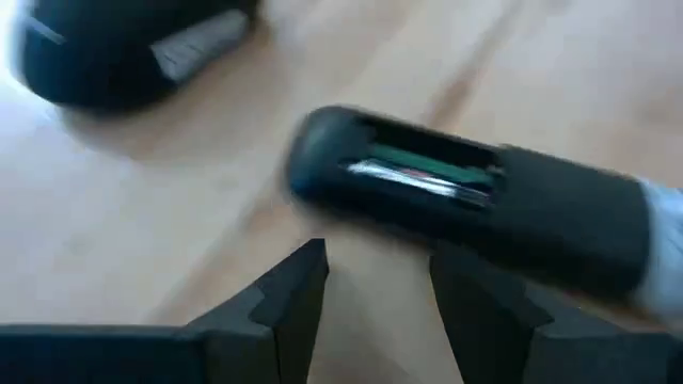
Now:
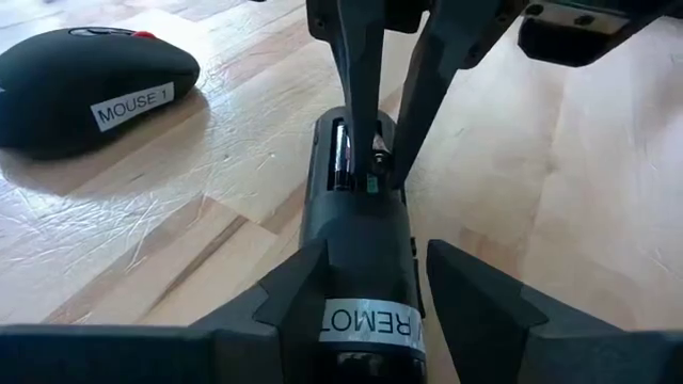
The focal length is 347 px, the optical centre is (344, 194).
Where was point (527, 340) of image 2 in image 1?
on the gripper
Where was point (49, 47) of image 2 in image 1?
out of view
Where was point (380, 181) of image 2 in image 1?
moved
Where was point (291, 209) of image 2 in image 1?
hidden
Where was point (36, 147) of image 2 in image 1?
[103, 102]
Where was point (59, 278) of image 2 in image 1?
[158, 263]
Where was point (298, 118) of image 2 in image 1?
[391, 57]
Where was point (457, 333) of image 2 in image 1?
on the gripper
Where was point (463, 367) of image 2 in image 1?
on the gripper
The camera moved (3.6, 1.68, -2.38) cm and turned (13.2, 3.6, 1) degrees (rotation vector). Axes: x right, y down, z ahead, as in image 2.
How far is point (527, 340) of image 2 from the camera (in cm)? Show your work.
In image 1: it moves with the camera, so can't triangulate
Depth ≈ 5.7 cm
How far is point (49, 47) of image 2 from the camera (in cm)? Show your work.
In image 1: out of view, so can't triangulate
Depth ≈ 15.2 cm
